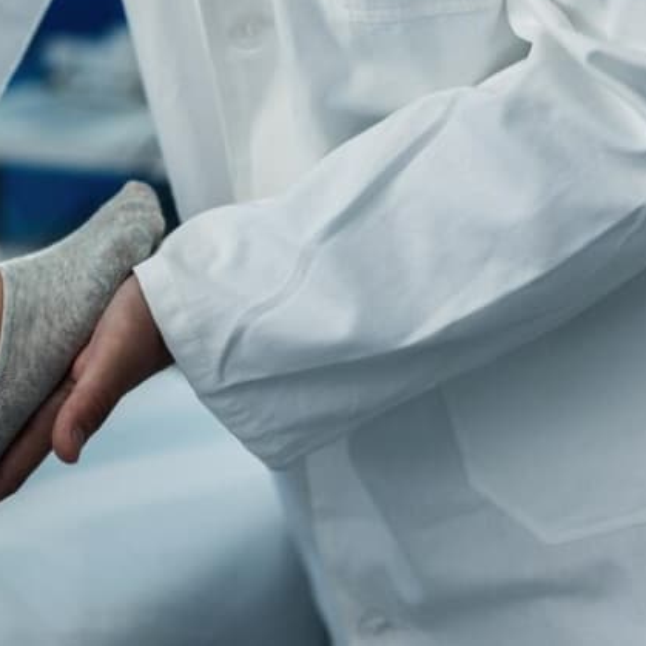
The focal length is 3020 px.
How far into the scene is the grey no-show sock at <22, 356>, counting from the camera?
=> About 161.3 centimetres.
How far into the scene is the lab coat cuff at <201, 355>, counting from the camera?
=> About 156.9 centimetres.
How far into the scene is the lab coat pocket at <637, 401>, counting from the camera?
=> About 159.7 centimetres.
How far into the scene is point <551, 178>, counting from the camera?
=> About 151.1 centimetres.
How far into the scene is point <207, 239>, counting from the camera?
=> About 157.8 centimetres.
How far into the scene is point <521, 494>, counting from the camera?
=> About 161.8 centimetres.
